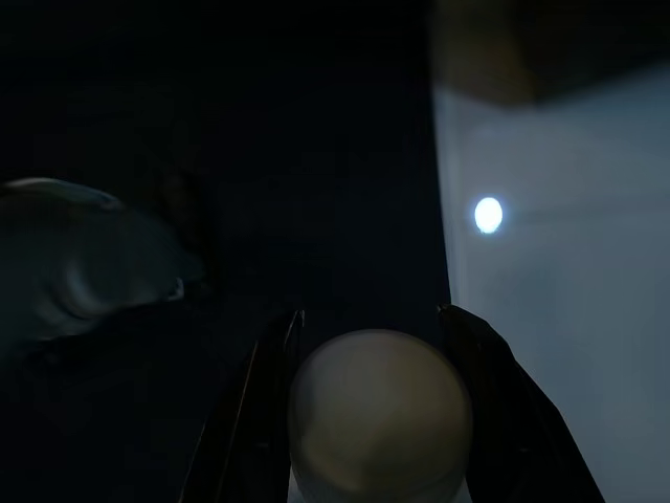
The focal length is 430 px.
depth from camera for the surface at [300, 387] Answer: 8.2 centimeters
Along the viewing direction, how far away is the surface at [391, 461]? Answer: 7.1 centimeters
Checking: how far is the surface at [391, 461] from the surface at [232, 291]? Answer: 56.4 centimeters
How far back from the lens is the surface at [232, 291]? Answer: 61.2 centimeters
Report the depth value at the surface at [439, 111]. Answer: 67.1 centimeters
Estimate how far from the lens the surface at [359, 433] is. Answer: 7.3 centimeters
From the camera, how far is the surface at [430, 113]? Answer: 69.1 centimeters
